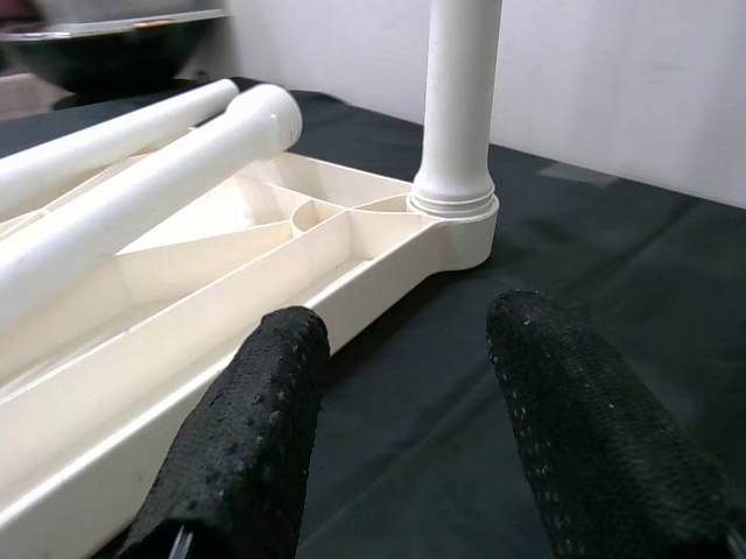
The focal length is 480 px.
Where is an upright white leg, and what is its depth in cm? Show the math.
Pixel: (461, 105)
Opposite edges: (425, 106), (491, 109)
Apparent size = √((491 - 425)² + (109 - 106)²) = 66 px
Real size ≈ 3.9 cm
Depth = focal length × real size / apparent size = 480 × 3.9 / 66 = 28.4 cm
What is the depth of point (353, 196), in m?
0.35
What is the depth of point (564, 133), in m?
0.46
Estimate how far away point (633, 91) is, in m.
0.41
